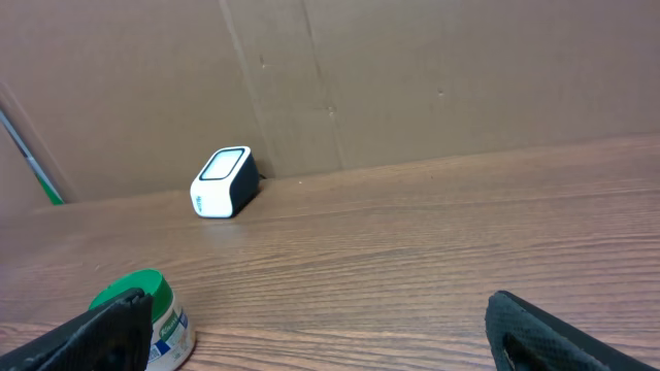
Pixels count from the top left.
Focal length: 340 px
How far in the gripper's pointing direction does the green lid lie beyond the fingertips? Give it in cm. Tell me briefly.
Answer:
17.4 centimetres more.
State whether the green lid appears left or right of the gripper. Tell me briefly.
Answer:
From what I can see, left.
